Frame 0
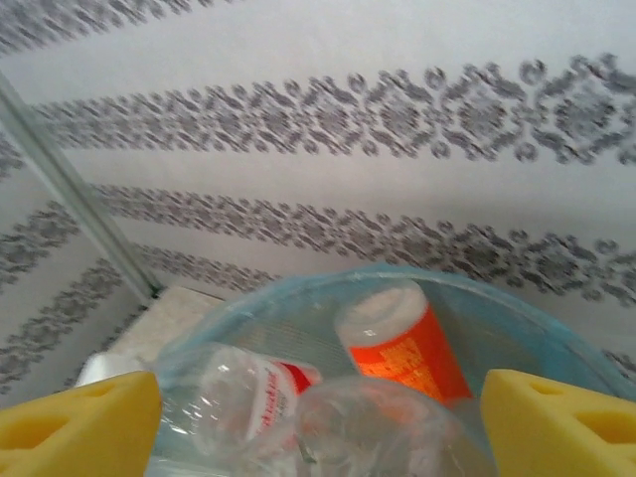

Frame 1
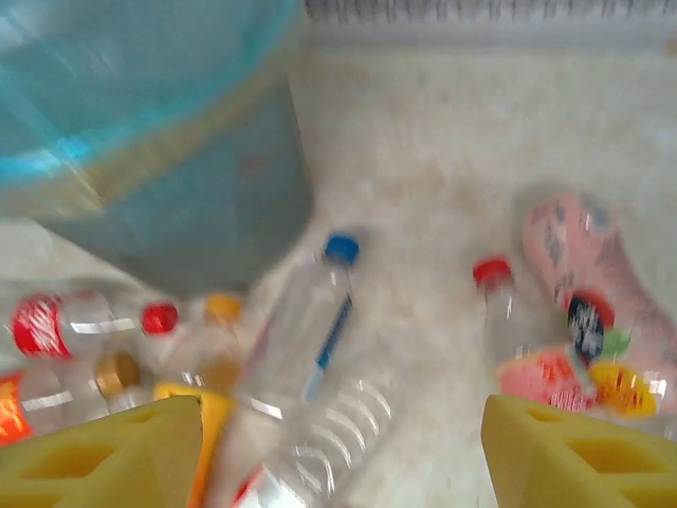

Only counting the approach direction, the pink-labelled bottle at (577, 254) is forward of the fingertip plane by 21.1 centimetres.
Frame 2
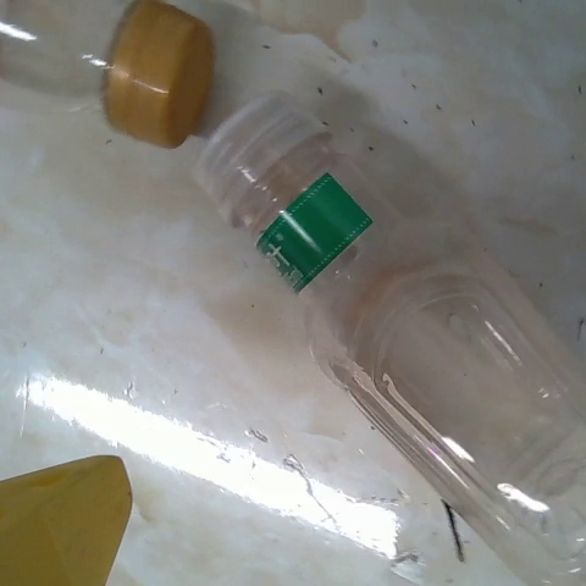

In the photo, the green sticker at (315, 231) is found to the left of the gripper.
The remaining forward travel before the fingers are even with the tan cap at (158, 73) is 7.7 centimetres.
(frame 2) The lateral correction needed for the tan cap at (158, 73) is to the left.
